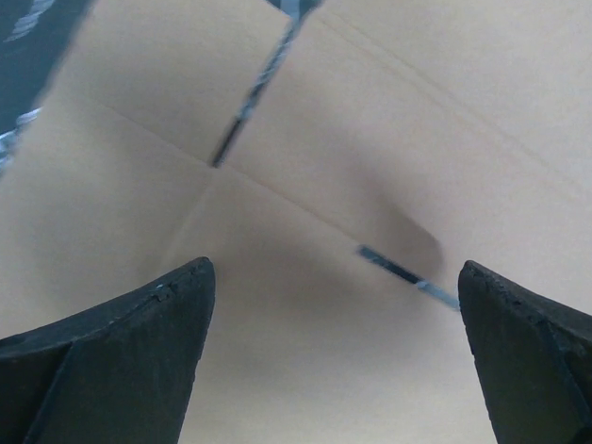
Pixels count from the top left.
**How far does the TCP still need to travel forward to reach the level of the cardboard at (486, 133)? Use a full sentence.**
The forward distance from the fingertips along the approach axis to the cardboard at (486, 133) is 1.8 inches.

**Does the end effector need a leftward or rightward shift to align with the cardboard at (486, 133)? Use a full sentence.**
To grasp the cardboard at (486, 133), the jaws have to slide right.

